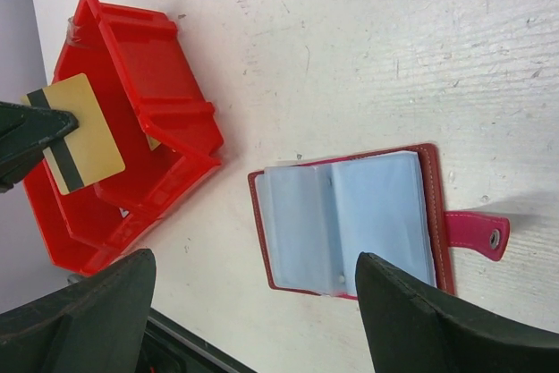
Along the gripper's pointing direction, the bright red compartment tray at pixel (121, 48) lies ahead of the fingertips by 224 mm.
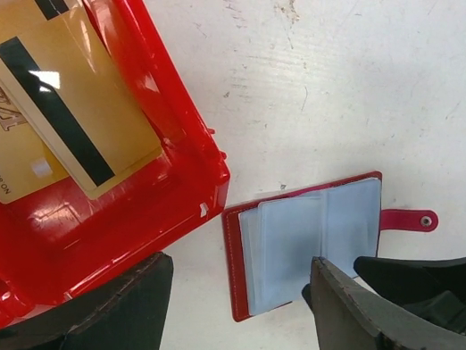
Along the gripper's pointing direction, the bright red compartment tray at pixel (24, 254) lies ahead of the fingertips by 35 mm.
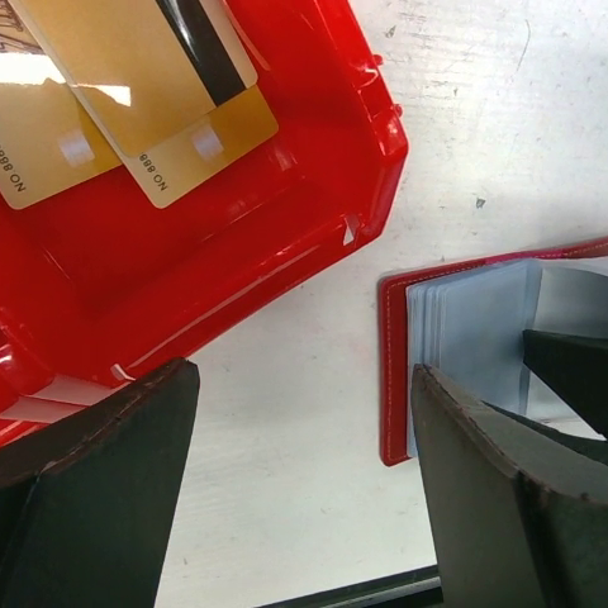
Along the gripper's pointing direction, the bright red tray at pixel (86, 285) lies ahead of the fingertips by 54 mm.
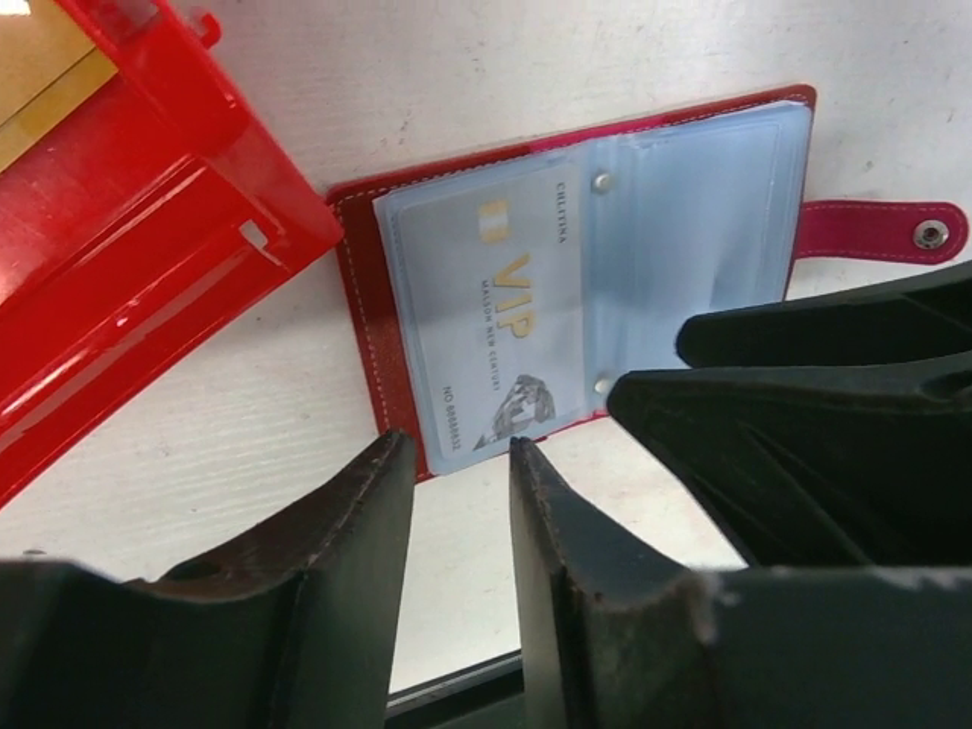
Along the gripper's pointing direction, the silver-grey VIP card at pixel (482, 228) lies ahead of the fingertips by 67 mm.
